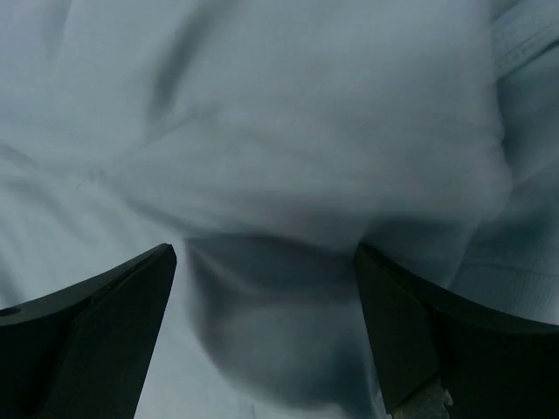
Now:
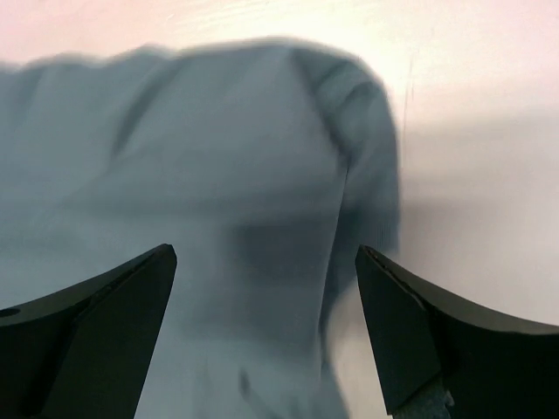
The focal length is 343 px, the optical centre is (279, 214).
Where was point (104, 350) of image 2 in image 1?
on the gripper
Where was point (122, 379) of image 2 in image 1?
on the gripper
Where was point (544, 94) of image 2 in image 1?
out of view
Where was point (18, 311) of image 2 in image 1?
on the gripper
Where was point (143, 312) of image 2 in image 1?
on the gripper
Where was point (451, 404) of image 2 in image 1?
on the gripper
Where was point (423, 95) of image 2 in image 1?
out of view
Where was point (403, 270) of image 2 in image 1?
on the gripper
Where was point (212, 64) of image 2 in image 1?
out of view
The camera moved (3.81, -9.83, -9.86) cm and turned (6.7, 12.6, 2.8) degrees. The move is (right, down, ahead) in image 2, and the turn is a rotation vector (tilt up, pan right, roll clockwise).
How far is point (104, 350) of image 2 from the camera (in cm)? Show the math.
Match in image 1: it moves with the camera, so can't triangulate
Depth by eye ~ 9.0 cm
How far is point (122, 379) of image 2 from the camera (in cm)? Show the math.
Match in image 1: it moves with the camera, so can't triangulate
Depth by eye ~ 10.0 cm
